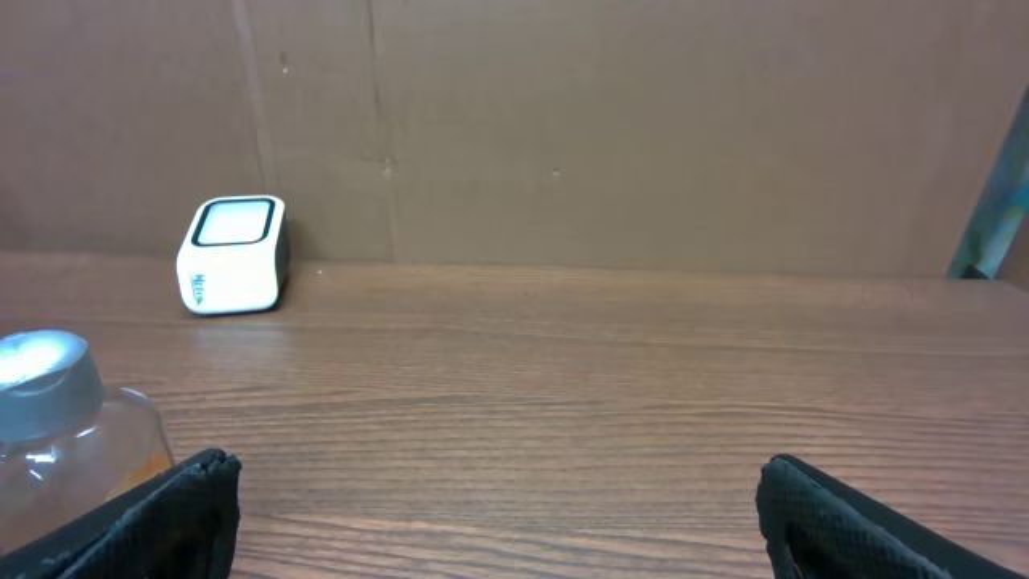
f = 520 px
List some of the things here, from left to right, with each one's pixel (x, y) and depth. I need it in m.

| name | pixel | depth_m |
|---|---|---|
| clear plastic bottle | [69, 444] | 0.174 |
| white square device | [233, 254] | 0.499 |

